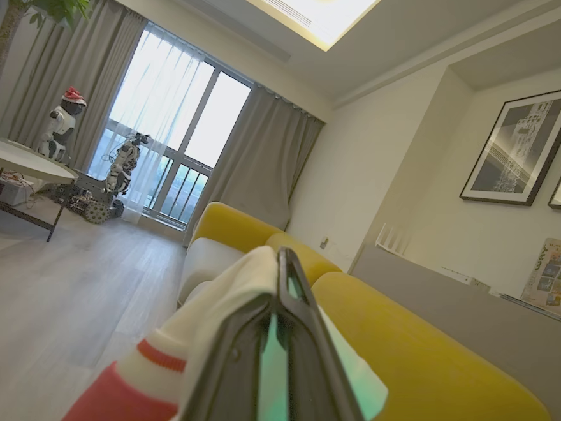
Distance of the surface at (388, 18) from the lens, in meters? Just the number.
2.32
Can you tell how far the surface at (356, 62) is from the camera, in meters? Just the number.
2.98
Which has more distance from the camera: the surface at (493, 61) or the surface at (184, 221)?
surface at (184, 221)
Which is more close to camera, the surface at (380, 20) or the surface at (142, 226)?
surface at (380, 20)
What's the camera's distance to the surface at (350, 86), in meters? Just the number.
3.44
